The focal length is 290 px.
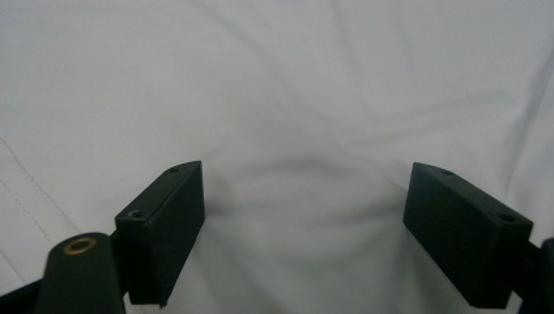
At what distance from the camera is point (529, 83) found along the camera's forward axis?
14.7cm

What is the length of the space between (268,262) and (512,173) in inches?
4.80

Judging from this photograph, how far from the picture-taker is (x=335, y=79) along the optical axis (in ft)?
0.499

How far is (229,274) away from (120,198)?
2.56 inches

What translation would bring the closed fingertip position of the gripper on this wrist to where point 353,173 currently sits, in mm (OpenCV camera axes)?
(28, 1, 25)

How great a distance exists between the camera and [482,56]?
0.504 ft

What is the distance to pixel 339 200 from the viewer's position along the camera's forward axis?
0.134 m

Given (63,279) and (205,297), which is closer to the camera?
(63,279)

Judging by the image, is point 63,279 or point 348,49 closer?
point 63,279

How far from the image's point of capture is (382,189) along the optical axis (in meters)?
0.136

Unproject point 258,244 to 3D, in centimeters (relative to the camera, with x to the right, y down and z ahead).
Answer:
(-0.9, 4.0, 13.1)

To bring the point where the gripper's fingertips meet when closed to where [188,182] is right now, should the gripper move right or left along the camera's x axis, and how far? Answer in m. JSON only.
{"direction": "left", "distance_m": 0.036}

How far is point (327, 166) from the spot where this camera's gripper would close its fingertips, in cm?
3.0

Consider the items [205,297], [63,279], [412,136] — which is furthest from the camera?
[412,136]

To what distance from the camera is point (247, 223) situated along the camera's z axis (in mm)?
134

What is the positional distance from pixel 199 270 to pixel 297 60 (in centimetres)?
11.6

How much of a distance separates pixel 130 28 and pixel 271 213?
13.3 cm

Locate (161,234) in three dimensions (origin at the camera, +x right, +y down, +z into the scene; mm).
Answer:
(-29, 19, 71)

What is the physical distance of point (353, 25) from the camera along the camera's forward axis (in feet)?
0.517

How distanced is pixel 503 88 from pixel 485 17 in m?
0.044

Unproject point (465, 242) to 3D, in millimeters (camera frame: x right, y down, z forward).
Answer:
(49, 22, 73)

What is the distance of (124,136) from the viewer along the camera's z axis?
147 millimetres

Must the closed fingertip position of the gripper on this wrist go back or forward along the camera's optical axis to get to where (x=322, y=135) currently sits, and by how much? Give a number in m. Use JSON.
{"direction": "forward", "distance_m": 0.031}

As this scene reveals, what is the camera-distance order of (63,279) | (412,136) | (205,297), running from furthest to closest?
(412,136)
(205,297)
(63,279)

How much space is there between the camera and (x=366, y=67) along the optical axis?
153 millimetres

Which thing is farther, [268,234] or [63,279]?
[268,234]

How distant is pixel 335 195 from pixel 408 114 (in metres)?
0.058
